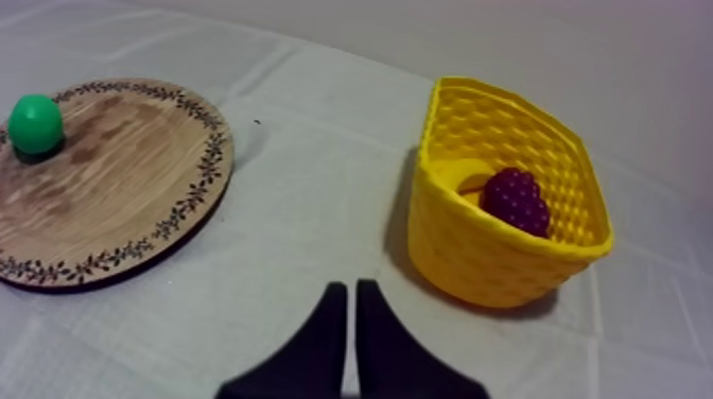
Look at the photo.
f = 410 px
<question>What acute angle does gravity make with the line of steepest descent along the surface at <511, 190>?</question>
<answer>61 deg</answer>
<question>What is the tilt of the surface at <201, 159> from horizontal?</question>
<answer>7 deg</answer>
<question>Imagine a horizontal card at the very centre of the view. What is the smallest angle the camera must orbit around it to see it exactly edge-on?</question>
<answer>43 deg</answer>
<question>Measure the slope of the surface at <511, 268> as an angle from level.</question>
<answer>82 deg</answer>
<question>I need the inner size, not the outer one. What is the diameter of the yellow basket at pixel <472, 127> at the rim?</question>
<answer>219 mm</answer>
